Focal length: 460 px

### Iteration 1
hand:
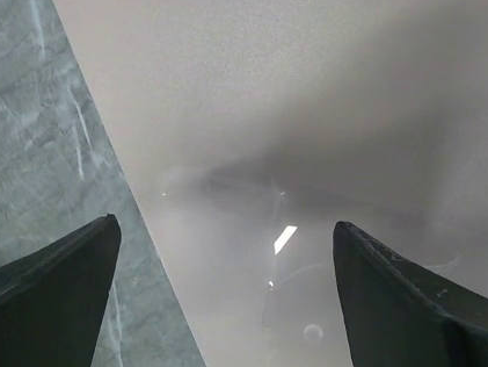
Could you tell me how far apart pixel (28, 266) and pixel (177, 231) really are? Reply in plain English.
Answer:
10.5 cm or so.
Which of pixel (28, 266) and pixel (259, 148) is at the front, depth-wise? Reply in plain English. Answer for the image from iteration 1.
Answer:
That's pixel (28, 266).
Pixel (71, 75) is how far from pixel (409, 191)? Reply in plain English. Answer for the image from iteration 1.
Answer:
Somewhere around 14.8 cm.

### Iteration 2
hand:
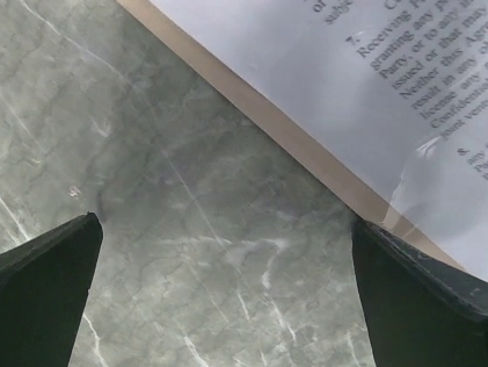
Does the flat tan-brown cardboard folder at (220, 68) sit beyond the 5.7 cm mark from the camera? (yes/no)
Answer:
yes
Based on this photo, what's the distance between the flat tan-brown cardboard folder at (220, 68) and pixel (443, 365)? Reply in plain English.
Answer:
I'd say 8.7 cm.
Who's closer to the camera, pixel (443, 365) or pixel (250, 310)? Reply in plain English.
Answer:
Pixel (443, 365).
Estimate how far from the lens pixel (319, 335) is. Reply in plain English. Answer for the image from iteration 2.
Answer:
Approximately 18.3 cm.
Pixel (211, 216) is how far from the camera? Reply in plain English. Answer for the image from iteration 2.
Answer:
I'd estimate 15.3 cm.
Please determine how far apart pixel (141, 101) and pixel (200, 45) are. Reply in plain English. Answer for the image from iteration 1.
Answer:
Around 3.5 cm.
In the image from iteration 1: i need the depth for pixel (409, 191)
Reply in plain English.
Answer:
The depth is 17.4 cm.
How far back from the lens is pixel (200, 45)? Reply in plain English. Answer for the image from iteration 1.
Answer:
Around 17.7 cm.
